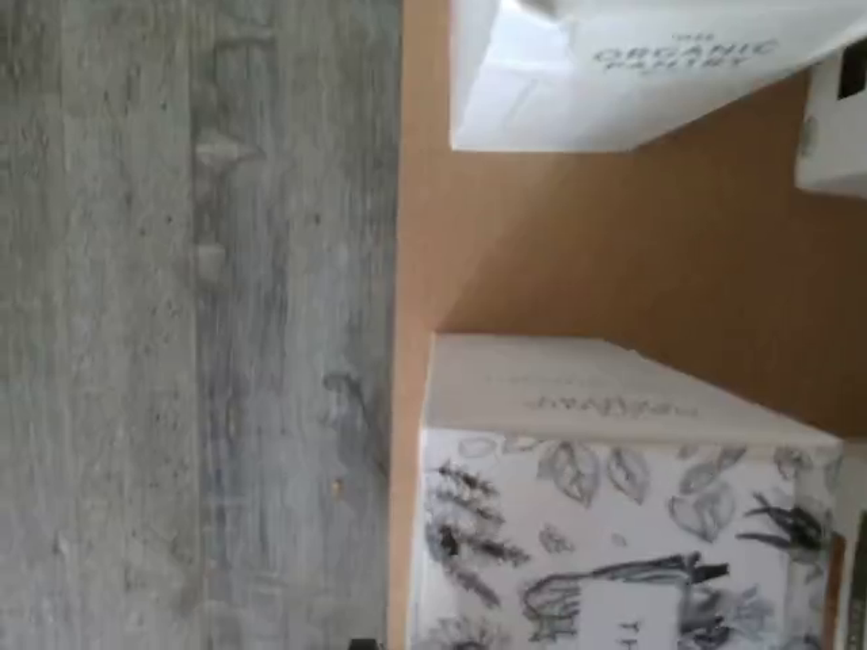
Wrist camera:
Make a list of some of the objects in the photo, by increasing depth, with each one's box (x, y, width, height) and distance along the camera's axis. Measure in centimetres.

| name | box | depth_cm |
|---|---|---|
| white box | [406, 334, 435, 316] | 12.0 |
| white box | [451, 0, 416, 152] | 16.2 |
| white box | [797, 42, 70, 156] | 27.3 |

